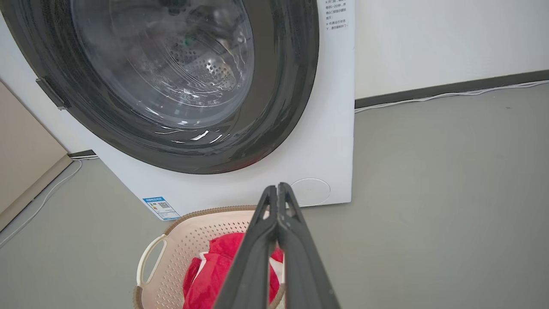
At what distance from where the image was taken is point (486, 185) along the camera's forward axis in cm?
52.4

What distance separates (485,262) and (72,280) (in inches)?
41.05

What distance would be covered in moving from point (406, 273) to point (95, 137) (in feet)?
2.378

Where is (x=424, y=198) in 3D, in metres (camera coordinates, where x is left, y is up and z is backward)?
(-0.397, -0.116, -0.542)

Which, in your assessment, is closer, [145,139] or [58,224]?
[145,139]

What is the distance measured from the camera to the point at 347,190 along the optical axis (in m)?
0.525

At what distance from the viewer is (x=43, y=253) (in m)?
0.682

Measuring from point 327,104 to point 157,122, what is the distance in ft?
1.113

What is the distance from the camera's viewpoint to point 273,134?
386 millimetres

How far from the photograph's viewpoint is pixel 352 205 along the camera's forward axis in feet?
1.890

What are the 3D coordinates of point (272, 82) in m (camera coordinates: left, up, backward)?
(0.002, 0.110, -0.321)

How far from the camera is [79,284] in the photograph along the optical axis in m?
0.557

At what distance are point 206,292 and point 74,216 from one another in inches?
30.05

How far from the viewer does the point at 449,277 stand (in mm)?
398

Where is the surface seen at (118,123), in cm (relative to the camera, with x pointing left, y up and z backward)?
(32.0, 6.3, -42.2)

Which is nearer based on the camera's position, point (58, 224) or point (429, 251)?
point (429, 251)

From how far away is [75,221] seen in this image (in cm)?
77.0

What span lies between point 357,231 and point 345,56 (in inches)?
16.23

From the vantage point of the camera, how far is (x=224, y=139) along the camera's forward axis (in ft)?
1.303

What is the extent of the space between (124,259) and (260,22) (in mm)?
709

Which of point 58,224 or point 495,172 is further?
point 58,224
